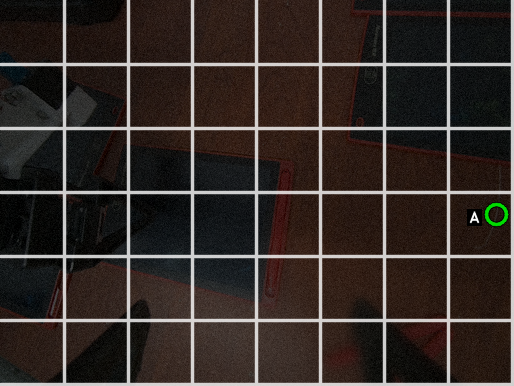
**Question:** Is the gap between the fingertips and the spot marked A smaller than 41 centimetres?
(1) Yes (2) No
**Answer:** 1

